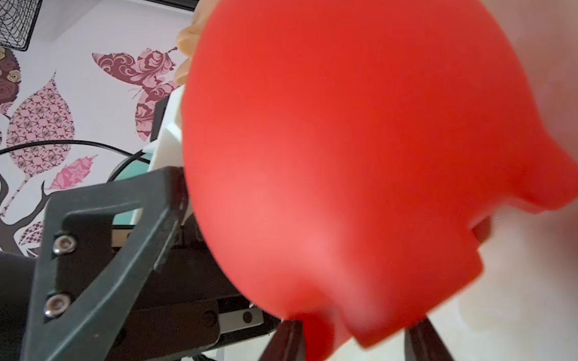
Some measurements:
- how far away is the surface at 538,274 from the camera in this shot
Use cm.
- About 10.2 centimetres.
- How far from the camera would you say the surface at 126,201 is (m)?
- Looks like 0.147 metres.
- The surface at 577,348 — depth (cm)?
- Close to 9.1 centimetres.
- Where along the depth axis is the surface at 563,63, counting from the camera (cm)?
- I'd say 9.3 centimetres.
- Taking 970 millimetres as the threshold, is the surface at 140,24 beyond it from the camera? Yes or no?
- no
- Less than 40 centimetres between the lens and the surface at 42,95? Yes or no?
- no
